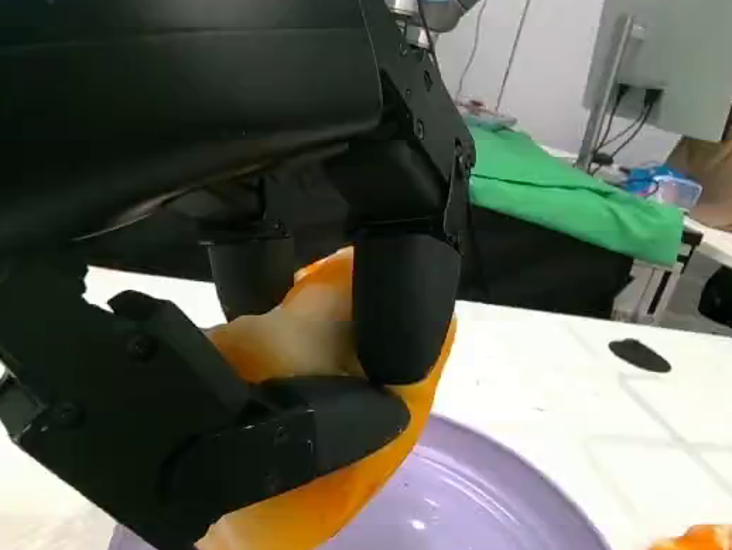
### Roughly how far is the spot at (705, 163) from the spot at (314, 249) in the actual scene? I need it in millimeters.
Approximately 864 mm.

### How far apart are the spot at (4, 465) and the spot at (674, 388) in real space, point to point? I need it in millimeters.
That's roughly 484 mm.

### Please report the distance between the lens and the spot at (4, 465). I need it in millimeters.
255 mm or so.

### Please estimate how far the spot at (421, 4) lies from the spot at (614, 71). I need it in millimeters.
They're about 503 mm apart.

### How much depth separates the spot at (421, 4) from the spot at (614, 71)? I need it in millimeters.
184 mm behind.

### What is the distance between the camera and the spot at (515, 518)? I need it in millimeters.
It's about 267 mm away.

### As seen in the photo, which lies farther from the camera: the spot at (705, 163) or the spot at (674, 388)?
Probably the spot at (705, 163).

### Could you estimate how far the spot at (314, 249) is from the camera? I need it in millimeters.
The depth is 705 mm.

